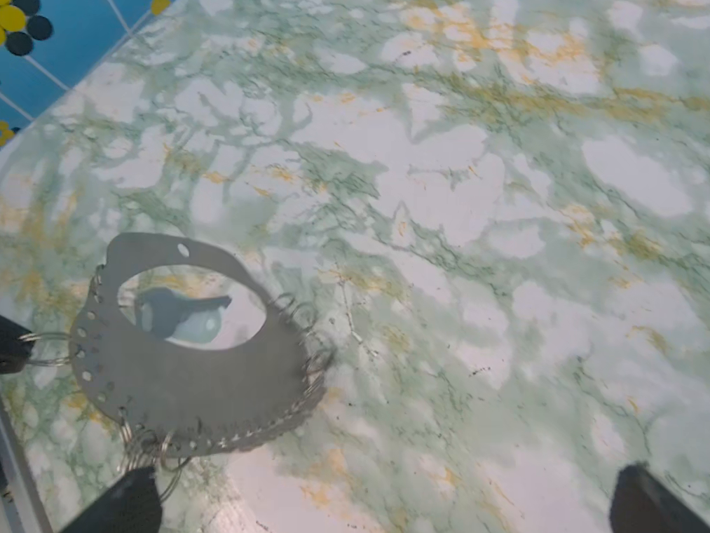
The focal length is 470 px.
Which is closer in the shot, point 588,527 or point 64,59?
point 588,527

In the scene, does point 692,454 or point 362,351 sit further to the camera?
point 362,351

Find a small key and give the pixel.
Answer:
[181,311]

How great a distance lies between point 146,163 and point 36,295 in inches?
5.94

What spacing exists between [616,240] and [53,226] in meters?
0.510

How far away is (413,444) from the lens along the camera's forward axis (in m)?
0.312

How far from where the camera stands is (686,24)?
36.2 centimetres

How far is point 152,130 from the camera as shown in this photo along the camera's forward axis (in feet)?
1.643

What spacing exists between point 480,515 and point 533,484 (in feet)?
0.116

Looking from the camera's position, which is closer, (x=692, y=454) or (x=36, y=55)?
(x=692, y=454)

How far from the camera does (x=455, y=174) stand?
1.228ft

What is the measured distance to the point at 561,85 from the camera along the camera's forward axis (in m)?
0.376

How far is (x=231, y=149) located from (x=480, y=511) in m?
0.353

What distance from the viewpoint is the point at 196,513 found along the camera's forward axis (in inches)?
13.31

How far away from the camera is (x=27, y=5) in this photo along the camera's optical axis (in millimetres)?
555

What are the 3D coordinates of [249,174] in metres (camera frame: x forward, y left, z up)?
(0.438, 0.095, 0.082)

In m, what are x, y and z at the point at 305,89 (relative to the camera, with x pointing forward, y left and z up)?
(0.460, 0.046, 0.167)

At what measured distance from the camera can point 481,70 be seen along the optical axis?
405mm
